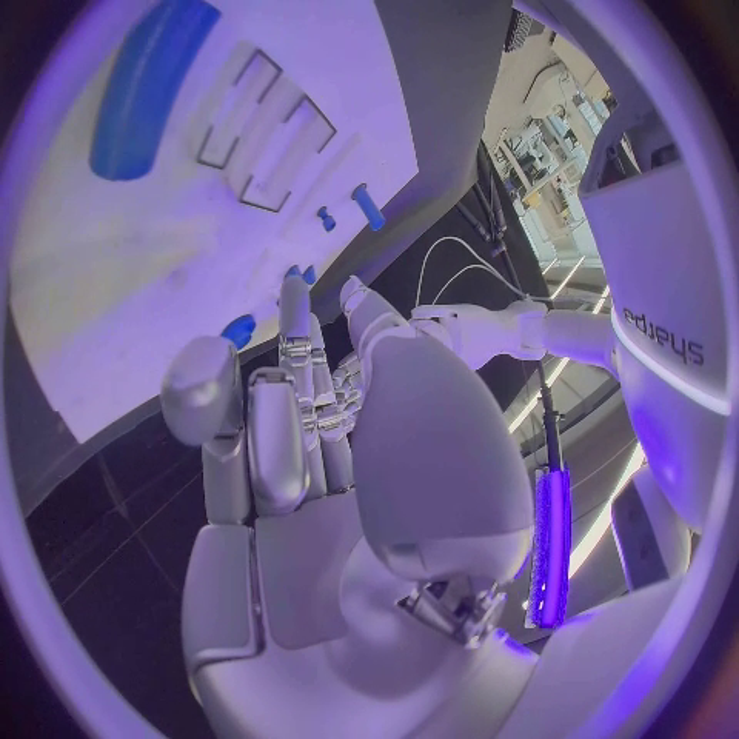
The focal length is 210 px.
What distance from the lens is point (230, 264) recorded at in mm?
163

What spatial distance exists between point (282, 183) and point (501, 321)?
0.418m

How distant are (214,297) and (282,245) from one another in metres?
0.086

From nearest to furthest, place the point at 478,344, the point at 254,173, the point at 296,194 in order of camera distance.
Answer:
the point at 254,173 < the point at 296,194 < the point at 478,344

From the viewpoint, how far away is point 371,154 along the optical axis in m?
0.169

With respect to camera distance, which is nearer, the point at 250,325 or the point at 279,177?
the point at 279,177

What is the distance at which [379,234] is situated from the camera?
385 millimetres

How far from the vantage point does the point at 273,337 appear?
44.7 centimetres

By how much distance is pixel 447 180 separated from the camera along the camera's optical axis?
350mm

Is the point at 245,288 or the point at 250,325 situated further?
the point at 250,325

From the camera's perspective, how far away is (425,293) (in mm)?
715

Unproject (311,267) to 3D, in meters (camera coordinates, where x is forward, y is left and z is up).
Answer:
(0.281, 0.072, 0.117)

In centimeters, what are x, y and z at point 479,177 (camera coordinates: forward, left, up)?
(49.6, -37.8, 49.0)

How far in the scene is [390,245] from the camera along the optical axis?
1.647ft

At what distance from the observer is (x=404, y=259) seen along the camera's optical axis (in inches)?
27.02

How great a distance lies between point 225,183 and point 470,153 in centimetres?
43.1

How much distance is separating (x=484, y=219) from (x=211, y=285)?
0.812 meters
